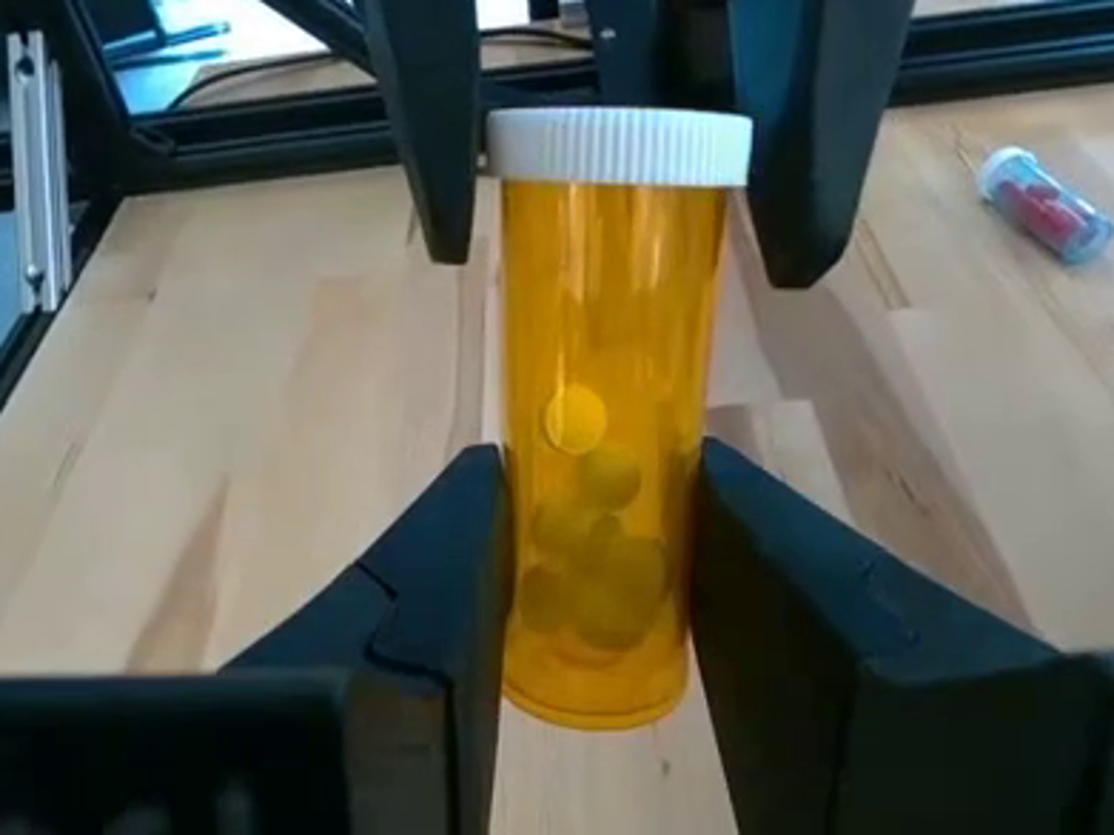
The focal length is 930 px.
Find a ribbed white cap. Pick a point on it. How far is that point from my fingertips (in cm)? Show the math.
Where the fingertips would meet: at (598, 480), depth: about 10.9 cm
Ribbed white cap: at (568, 146), depth: about 8.7 cm
Forward = object depth - fingertip depth = 8.7 - 10.9 = -2.2 cm
Right of the fingertips: about -0.5 cm
Down from the fingertips: about -3.5 cm
Total distance = sqrt(forward^2 + right^2 + down^2) = sqrt((-2.2)^2 + (-0.5)^2 + (-3.5)^2) = 4.2 cm
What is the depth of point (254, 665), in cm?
6.0
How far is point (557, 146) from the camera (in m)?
0.088
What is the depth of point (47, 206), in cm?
49.4
